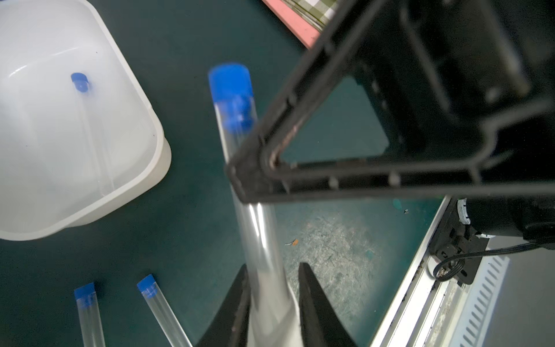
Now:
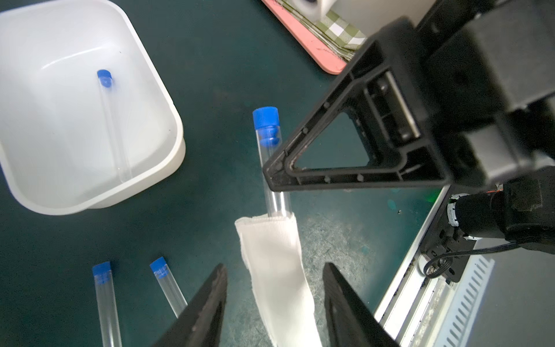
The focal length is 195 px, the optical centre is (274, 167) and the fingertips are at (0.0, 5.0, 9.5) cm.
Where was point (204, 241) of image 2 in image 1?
[195, 254]
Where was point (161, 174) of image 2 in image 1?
[143, 185]
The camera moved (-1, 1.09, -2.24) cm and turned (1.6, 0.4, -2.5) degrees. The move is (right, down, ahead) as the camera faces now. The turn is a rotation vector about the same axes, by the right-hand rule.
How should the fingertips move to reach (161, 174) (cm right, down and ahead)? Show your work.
In image 1: (143, 185)
Lens distortion: small
Corrected for the turn = (143, 185) rotated by (-1.6, -0.4, 2.5) degrees = (140, 185)
Parallax in x = 140 − 161 = -21 px
Pixels from centre = 140 − 274 = -134 px
Depth = (focal length × move right − pixels from centre × move ahead) ÷ parallax = (195 × (-1) − (-134) × (-2.24)) ÷ (-21) = (-195 − 300.16) ÷ (-21) = -495.16 ÷ (-21) = 23.6 cm
Right of the camera = (x − centre x) × depth ÷ focal length = (161 − 274) × 23.6 ÷ 195 = -13.7 cm
Down from the camera = (y − centre y) × depth ÷ focal length = (174 − 167) × 23.6 ÷ 195 = 0.8 cm
From the fingertips = (right, down, depth) − fingertips = (-13.7, 0.8, 23.6) − (0.0, 5.0, 9.5) = (-13.7, -4.2, 14.1) cm
Is that point where the fingertips would close? no
